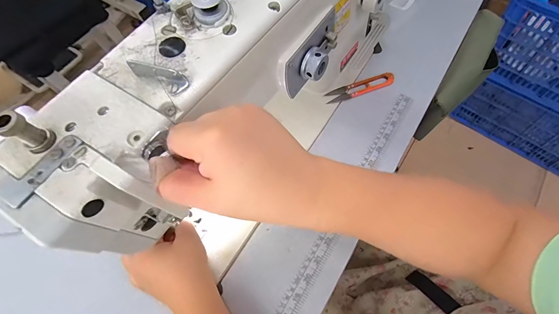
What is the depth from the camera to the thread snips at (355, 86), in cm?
49.5
